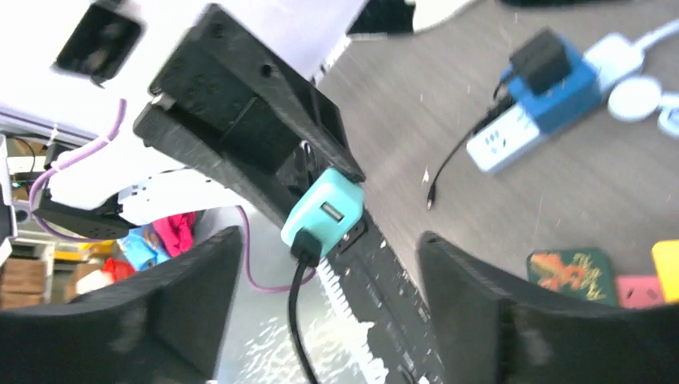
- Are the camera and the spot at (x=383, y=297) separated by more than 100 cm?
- no
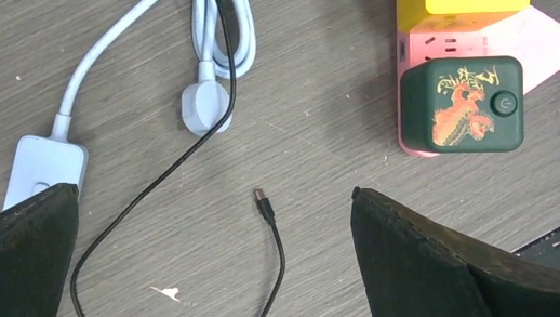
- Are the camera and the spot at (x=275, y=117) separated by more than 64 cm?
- no
